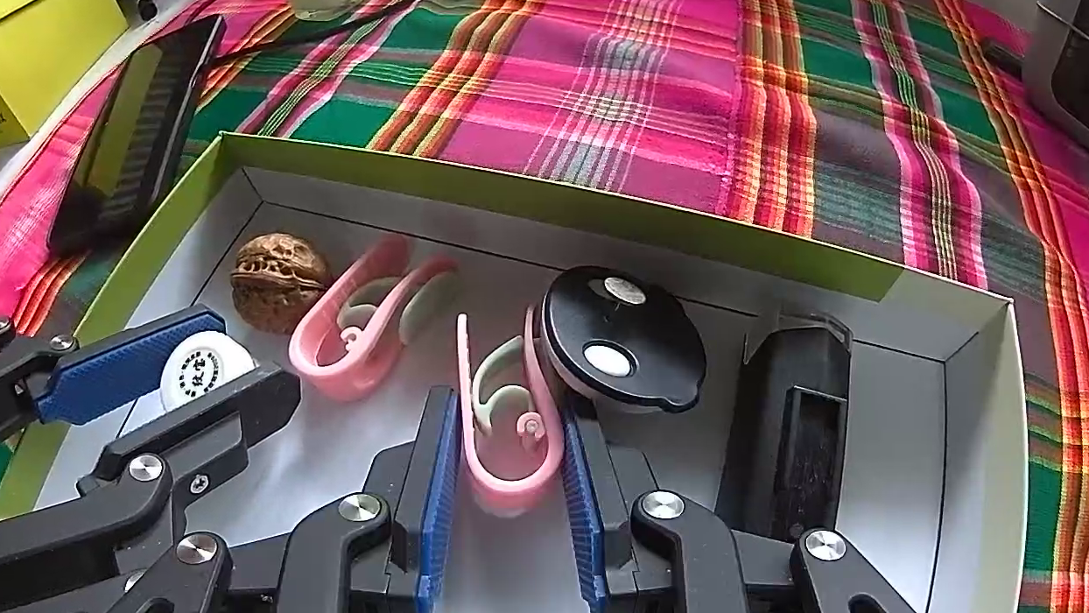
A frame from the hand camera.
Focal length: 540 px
Which way must the camera pan, left or right, for the dark rectangular case at pixel (792, 426) to leave the frame without ever passing the middle? Answer: left
Suppose the dark rectangular case at pixel (792, 426) gets nudged to the right in the picture; would it end up more centred? Answer: no
